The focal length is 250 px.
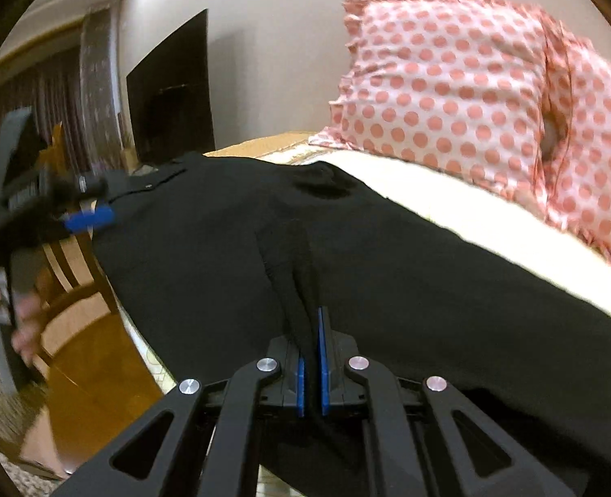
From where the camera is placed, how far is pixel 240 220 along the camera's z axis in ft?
0.714

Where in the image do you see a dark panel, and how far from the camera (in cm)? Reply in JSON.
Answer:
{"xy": [169, 89], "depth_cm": 79.5}

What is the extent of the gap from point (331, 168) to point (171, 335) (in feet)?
0.785

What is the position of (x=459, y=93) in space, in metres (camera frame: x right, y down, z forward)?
(0.265, -0.272, 0.313)

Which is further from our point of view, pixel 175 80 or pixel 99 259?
pixel 175 80

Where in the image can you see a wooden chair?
(73,272)

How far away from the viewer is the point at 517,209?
0.280 m

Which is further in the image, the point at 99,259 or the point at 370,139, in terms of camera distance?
the point at 370,139

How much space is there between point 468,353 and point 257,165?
1.015 feet

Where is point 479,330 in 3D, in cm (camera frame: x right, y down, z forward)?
(10.6, 5.0, 12.0)

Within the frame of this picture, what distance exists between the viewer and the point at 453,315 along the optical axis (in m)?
0.131

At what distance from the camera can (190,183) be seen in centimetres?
29.3

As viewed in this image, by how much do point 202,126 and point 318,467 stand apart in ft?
3.173

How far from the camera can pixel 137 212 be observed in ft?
0.786

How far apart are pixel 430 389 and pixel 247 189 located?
0.246 metres

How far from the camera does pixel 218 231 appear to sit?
0.682 feet

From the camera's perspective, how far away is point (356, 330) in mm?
129

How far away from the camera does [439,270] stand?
0.533 feet
